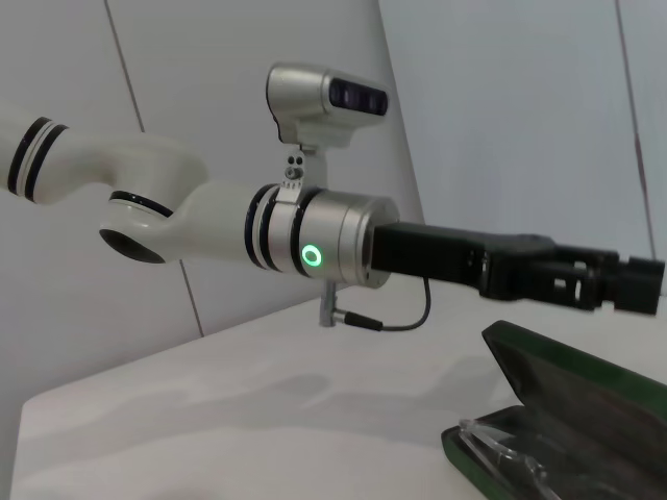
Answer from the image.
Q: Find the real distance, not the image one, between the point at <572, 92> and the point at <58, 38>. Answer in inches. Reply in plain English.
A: 21.7 inches or so.
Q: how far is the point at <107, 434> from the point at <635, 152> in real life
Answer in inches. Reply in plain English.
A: Best guess: 21.8 inches.
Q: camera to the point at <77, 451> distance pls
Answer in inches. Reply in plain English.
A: Looks like 22.5 inches.
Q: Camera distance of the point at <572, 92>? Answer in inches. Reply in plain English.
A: Roughly 24.4 inches from the viewpoint.
